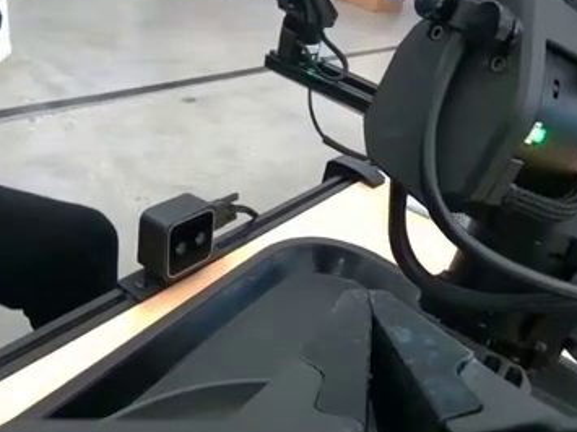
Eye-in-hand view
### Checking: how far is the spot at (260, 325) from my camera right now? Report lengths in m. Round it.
Roughly 0.35 m from the viewpoint.

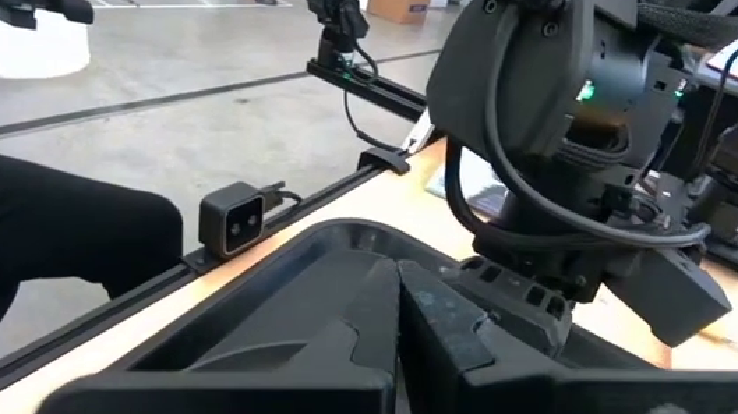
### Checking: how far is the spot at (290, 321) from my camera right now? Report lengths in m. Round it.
Roughly 0.32 m from the viewpoint.

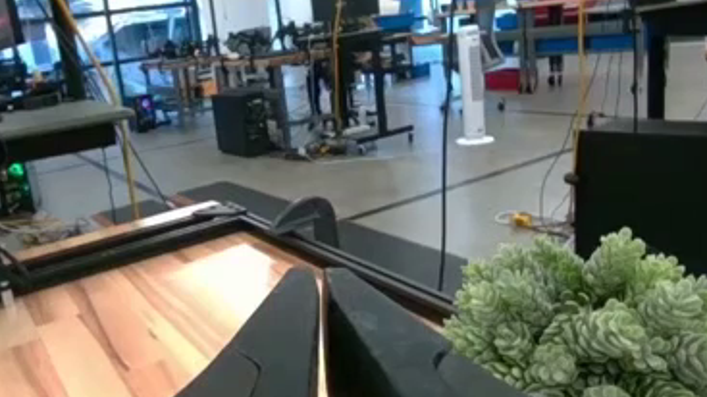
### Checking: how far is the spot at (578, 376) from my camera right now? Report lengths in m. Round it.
Roughly 0.29 m from the viewpoint.

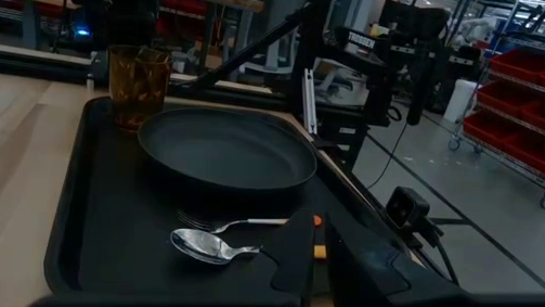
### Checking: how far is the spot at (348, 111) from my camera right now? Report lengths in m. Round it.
Roughly 0.85 m from the viewpoint.

